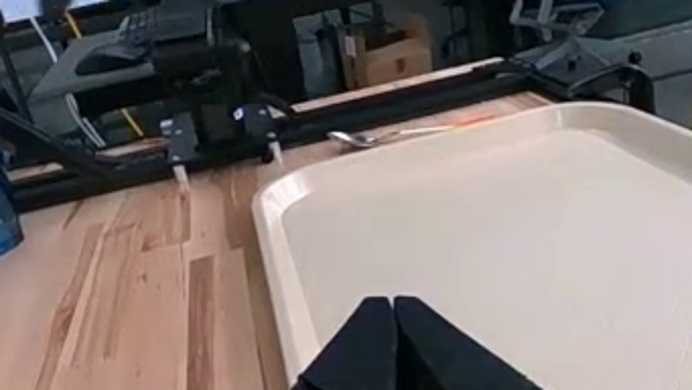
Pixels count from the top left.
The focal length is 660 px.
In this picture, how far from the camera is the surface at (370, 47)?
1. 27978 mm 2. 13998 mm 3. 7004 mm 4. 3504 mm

4

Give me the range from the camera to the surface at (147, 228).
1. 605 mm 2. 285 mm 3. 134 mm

1

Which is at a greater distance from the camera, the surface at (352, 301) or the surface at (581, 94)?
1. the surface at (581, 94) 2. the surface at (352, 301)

1

